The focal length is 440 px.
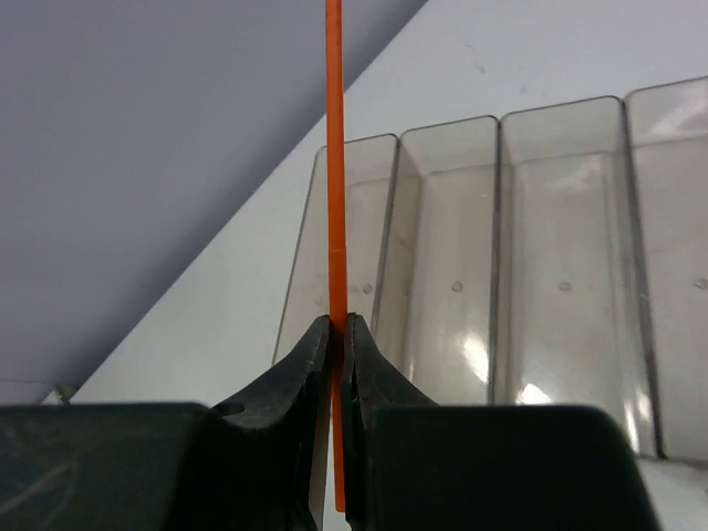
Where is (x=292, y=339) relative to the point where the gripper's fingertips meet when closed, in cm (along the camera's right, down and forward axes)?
(-4.4, 3.5, 19.0)

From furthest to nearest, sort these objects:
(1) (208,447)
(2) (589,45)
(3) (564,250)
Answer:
(2) (589,45)
(3) (564,250)
(1) (208,447)

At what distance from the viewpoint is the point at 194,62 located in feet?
1.315

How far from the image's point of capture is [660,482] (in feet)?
0.803

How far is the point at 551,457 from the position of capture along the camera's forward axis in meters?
0.031

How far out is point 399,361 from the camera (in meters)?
0.334

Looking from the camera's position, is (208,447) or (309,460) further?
(309,460)

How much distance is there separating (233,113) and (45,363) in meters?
0.351

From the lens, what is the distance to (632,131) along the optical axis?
30.9cm

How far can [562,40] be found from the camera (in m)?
0.401

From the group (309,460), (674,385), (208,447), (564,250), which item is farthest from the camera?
(564,250)

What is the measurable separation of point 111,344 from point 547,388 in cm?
48.2

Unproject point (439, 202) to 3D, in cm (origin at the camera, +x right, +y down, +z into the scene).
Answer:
(7.3, -5.7, 38.2)

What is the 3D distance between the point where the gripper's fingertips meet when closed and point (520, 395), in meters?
0.196

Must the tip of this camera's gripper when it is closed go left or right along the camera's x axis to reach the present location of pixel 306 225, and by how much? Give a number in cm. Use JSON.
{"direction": "left", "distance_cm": 3.5}

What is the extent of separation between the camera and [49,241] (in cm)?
41.6

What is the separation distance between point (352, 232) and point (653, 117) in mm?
247

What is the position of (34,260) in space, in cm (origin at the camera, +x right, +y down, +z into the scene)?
(-31.1, -0.8, 41.9)

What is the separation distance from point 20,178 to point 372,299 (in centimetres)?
32.1

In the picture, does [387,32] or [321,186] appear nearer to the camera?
[321,186]

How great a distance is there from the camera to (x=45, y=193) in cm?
39.0

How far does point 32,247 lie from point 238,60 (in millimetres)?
266

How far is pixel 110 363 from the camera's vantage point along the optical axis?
1.610 feet

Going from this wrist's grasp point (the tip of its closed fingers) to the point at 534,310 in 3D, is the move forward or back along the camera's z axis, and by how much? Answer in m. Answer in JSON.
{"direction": "forward", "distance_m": 0.162}

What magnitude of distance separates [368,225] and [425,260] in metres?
0.069

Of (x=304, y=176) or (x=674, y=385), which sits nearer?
(x=674, y=385)

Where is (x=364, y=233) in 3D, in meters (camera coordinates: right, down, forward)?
(0.008, -0.032, 0.404)
